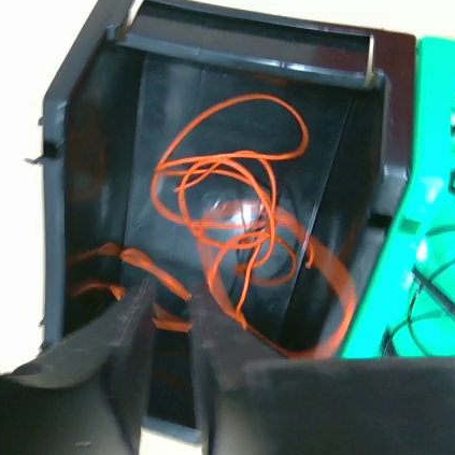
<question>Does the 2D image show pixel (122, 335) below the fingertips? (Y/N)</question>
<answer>Y.</answer>
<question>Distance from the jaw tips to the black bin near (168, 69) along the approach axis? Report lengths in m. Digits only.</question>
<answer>0.104</answer>
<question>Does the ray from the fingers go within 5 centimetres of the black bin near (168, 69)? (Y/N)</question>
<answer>Y.</answer>
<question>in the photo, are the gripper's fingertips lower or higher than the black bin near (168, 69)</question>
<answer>Lower.</answer>
